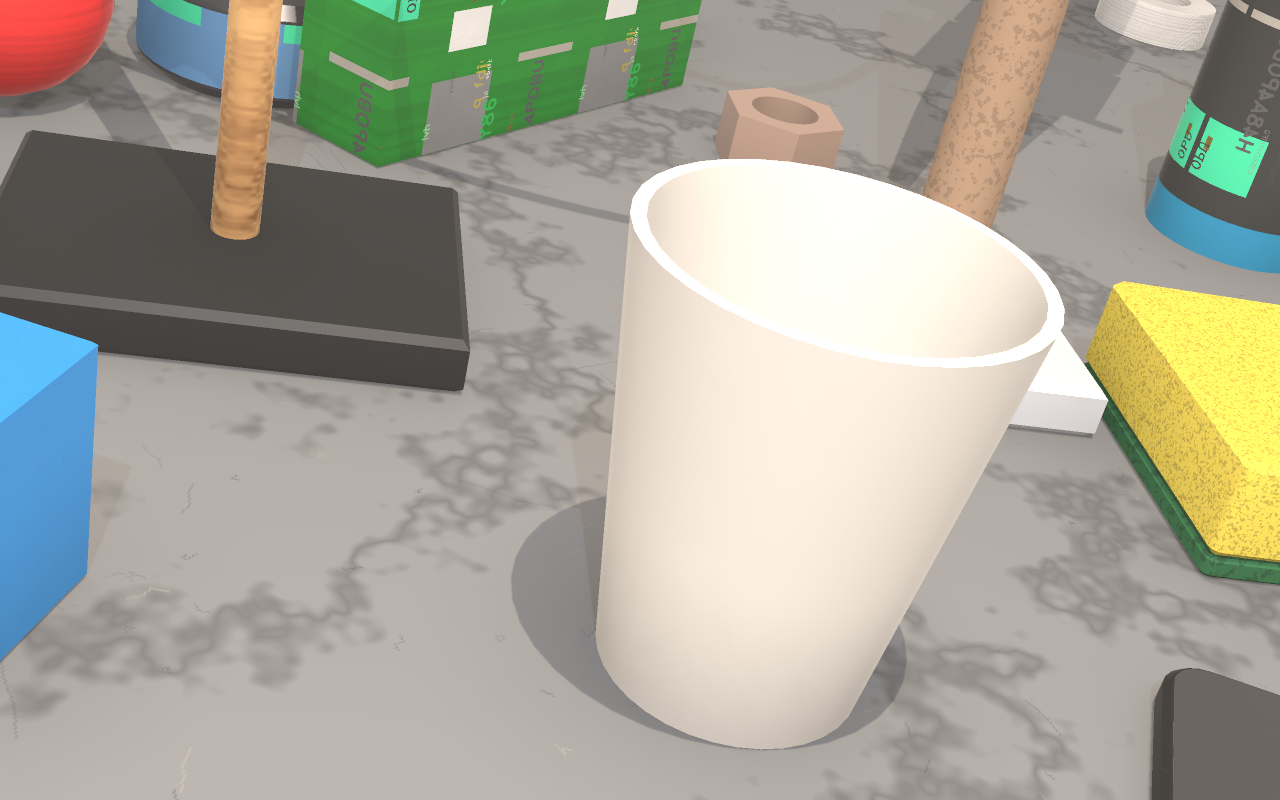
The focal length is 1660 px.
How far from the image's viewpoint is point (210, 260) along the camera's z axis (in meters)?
0.415

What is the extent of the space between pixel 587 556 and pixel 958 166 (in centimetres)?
15.6

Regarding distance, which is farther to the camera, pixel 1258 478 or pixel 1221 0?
pixel 1221 0

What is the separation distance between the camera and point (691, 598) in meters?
0.304

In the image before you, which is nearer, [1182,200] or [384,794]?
[384,794]

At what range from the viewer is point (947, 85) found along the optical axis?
2.360ft

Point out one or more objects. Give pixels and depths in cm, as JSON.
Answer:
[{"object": "cup", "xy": [796, 435], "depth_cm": 27.6}]

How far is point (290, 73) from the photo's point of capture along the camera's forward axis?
536mm

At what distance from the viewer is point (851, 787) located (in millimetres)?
319

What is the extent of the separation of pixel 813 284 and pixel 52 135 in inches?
9.26

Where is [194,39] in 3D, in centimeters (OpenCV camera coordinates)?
(-14.3, -11.5, 53.1)

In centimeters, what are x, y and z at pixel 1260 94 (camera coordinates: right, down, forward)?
(21.6, -10.6, 57.6)

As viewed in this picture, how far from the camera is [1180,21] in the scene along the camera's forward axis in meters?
0.845

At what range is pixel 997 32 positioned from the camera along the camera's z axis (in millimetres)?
423

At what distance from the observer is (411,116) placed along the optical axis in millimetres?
522

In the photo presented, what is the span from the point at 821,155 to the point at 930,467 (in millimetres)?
312

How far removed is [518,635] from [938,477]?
0.098m

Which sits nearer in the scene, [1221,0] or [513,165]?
[513,165]
